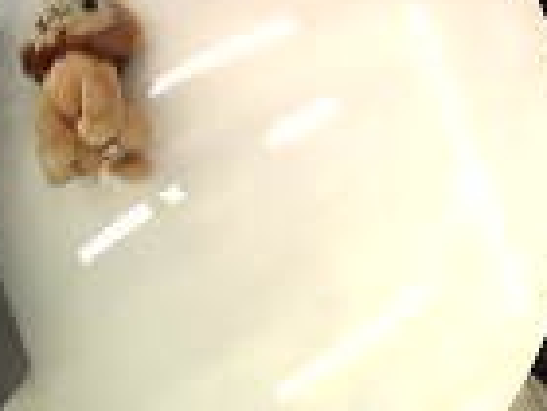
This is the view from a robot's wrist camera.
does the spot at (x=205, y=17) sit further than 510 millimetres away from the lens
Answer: No.
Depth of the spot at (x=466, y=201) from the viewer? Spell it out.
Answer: Two hundred twenty-eight millimetres.
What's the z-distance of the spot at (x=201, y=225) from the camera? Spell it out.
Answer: Two hundred thirty-one millimetres.
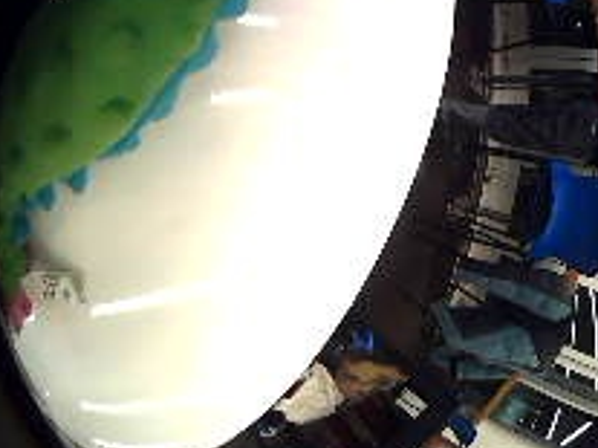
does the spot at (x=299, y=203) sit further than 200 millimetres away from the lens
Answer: No.
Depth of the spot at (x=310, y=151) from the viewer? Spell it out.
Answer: One hundred seventeen millimetres.
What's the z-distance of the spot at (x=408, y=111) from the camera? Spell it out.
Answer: One hundred thirty millimetres.
